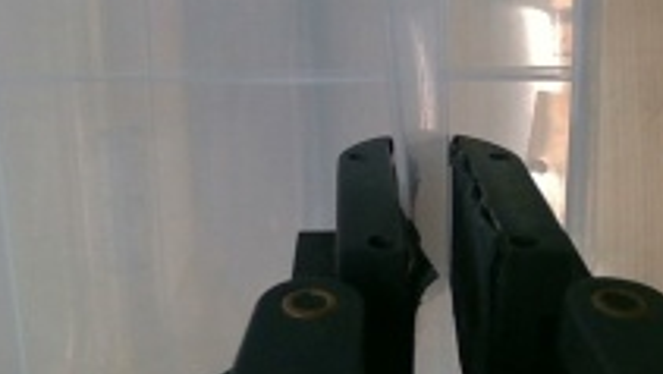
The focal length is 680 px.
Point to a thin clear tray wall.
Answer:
(425, 17)

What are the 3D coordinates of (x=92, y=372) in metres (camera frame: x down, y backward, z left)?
(0.070, -0.266, 0.091)

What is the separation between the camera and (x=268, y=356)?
66 millimetres

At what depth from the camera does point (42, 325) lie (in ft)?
0.886

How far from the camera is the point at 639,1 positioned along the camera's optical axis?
22.9 cm

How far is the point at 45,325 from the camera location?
27.0cm

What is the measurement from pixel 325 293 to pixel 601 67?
0.198m

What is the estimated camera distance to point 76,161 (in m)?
0.244

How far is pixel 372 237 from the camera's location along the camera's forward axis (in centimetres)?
8.4

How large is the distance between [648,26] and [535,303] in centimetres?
18.7

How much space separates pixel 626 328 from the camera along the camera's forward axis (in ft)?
0.224

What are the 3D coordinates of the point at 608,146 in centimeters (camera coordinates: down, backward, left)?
(-1.5, -24.4, -10.1)

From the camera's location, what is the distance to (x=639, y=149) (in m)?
0.239
